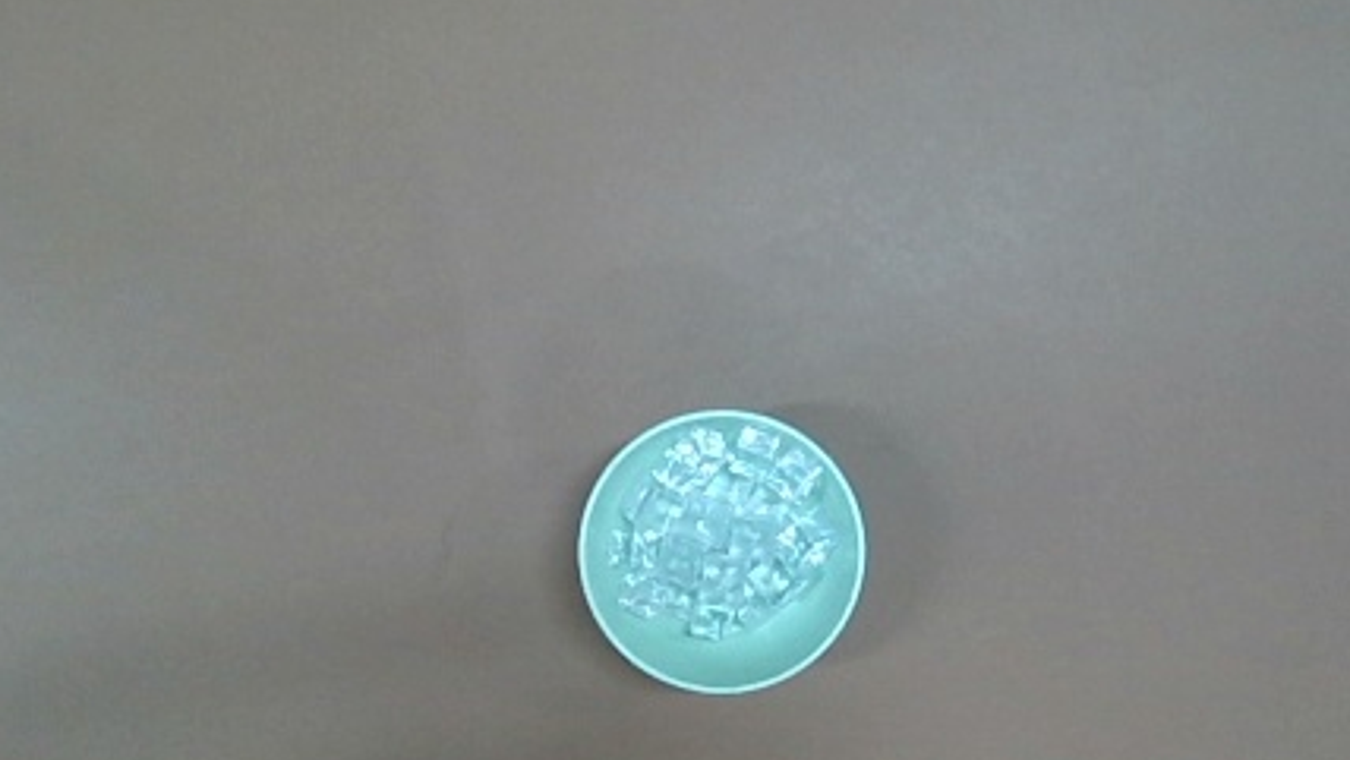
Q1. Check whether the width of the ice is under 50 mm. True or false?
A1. false

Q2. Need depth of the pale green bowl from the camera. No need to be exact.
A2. 584 mm

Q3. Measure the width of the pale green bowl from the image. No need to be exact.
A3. 138 mm

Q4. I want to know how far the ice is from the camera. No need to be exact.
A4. 600 mm

